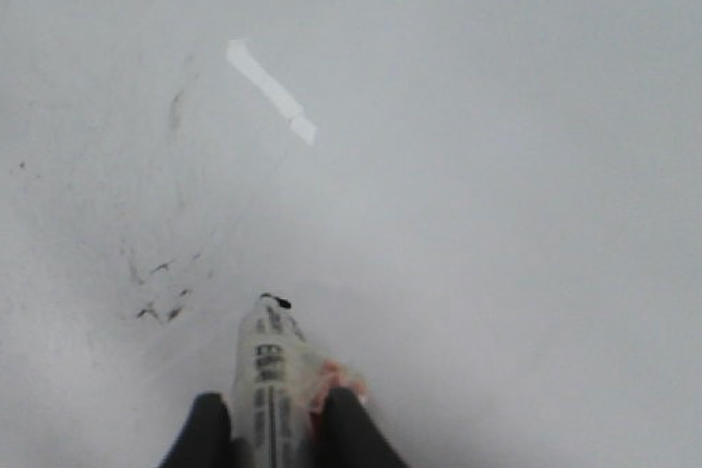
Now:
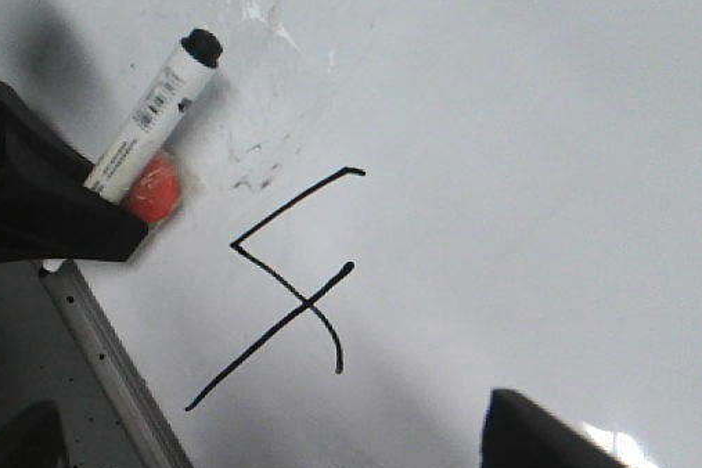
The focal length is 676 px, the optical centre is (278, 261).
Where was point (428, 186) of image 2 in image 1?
[368, 322]
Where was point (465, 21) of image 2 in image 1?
[402, 116]
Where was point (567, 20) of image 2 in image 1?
[527, 114]
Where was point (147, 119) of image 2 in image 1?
moved
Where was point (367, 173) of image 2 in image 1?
[293, 305]
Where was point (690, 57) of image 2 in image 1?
[690, 162]
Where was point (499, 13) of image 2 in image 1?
[442, 106]
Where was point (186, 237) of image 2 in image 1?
[84, 376]
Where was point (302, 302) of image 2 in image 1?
hidden
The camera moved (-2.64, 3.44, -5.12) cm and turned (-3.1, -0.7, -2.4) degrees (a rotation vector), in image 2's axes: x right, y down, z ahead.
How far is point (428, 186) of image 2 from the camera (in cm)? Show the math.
Match in image 1: (368, 322)
Lens distortion: small
Without the rotation = (368, 322) rotated by (3.1, 0.7, 2.4) degrees = (374, 289)
Parallax in y = 289 - 186 = 103 px
Pixels from centre = 289 - 261 = 28 px
Depth = (focal length * move down - pixels from centre * move ahead) / parallax = (676 * 3.44 - 28 * (-5.12)) / 103 = (2325.44 - (-143.36)) / 103 = 2468.8 / 103 = 24.0 cm
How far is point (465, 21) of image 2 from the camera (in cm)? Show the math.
Match in image 1: (402, 116)
Lens distortion: small
Without the rotation = (402, 116) rotated by (3.1, 0.7, 2.4) degrees = (419, 82)
Parallax in y = 82 - 21 = 61 px
Pixels from centre = 82 - 261 = -179 px
Depth = (focal length * move down - pixels from centre * move ahead) / parallax = (676 * 3.44 - (-179) * (-5.12)) / 61 = (2325.44 - 916.48) / 61 = 1408.96 / 61 = 23.1 cm
